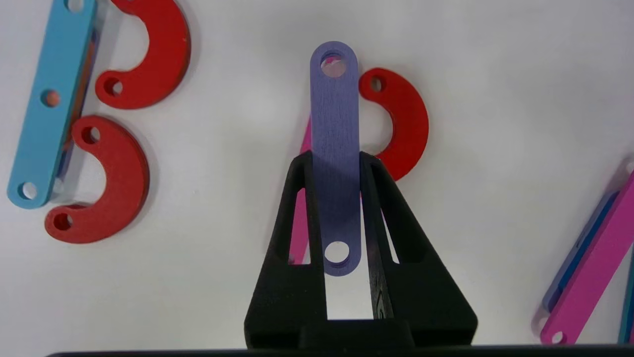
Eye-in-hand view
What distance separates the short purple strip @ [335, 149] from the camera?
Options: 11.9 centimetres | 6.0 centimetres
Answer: 11.9 centimetres
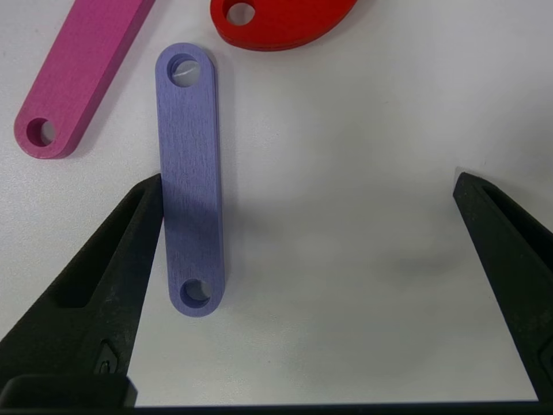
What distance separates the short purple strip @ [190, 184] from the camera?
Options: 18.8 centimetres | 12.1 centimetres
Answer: 12.1 centimetres
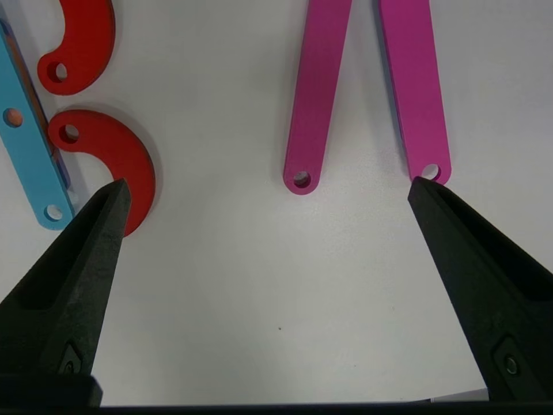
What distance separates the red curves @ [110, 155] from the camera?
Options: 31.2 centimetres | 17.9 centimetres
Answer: 17.9 centimetres
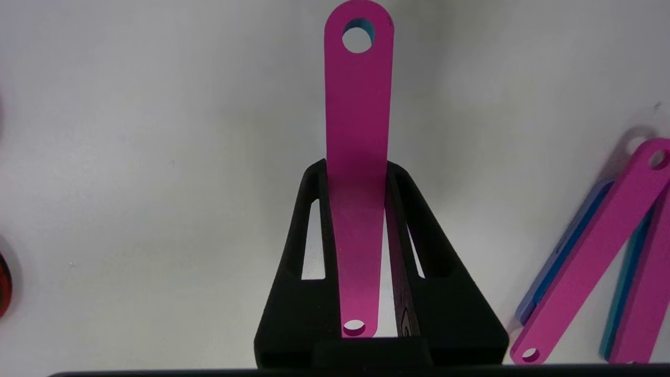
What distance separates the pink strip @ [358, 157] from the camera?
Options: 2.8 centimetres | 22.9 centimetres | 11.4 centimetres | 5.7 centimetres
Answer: 11.4 centimetres
